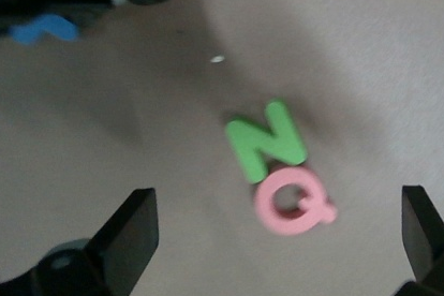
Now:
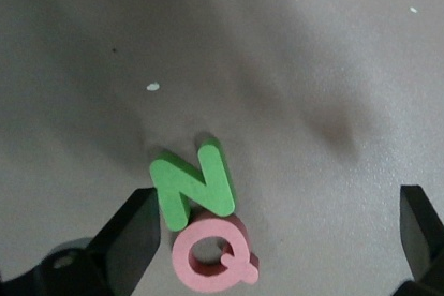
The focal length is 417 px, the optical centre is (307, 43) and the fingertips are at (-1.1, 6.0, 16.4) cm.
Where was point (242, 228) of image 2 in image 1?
[315, 174]
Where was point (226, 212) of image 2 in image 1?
[299, 161]
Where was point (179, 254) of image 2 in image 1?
[262, 203]
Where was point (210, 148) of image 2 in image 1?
[275, 106]
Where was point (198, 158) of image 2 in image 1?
[266, 116]
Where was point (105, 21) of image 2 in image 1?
[167, 8]
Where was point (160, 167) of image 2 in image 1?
[234, 128]
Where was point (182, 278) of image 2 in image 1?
[268, 224]
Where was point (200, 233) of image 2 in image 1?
[278, 182]
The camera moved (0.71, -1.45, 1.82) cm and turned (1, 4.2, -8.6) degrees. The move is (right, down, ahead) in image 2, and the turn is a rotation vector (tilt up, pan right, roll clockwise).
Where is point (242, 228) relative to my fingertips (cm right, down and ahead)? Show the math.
Same point in image 1: (315, 174)
Lens distortion: small
With the camera's turn undone = (315, 174) rotated by (-1, -4.2, 8.6) degrees = (264, 180)
Parallax in y = 180 − 228 = -48 px
Pixels from centre = 180 − 43 = 137 px
Depth = (focal length × move down − pixels from centre × move ahead) ÷ parallax = (417 × (-1.45) − 137 × 1.82) ÷ (-48) = (-604.65 − 249.34) ÷ (-48) = -853.99 ÷ (-48) = 17.8 cm
Right of the camera = (x − centre x) × depth ÷ focal length = (242 − 307) × 17.8 ÷ 417 = -2.8 cm
Down from the camera = (y − centre y) × depth ÷ focal length = (228 − 43) × 17.8 ÷ 417 = 7.9 cm
Offset = (right, down, depth) − fingertips = (-2.8, 7.9, 17.8) − (-1.1, 6.0, 16.4) = (-1.7, 1.9, 1.4) cm
Is that point where the fingertips would close? no
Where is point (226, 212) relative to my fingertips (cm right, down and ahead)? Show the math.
Same point in image 1: (299, 161)
Lens distortion: small
With the camera's turn undone = (299, 161) rotated by (-1, -4.2, 8.6) degrees = (250, 165)
Parallax in y = 165 − 212 = -47 px
Pixels from centre = 165 − 43 = 122 px
Depth = (focal length × move down − pixels from centre × move ahead) ÷ parallax = (417 × (-1.45) − 122 × 1.82) ÷ (-47) = (-604.65 − 222.04) ÷ (-47) = -826.69 ÷ (-47) = 17.6 cm
Right of the camera = (x − centre x) × depth ÷ focal length = (226 − 307) × 17.6 ÷ 417 = -3.4 cm
Down from the camera = (y − centre y) × depth ÷ focal length = (212 − 43) × 17.6 ÷ 417 = 7.1 cm
Offset = (right, down, depth) − fingertips = (-3.4, 7.1, 17.6) − (-1.1, 6.0, 16.4) = (-2.3, 1.1, 1.2) cm
Is that point where the fingertips would close? maybe
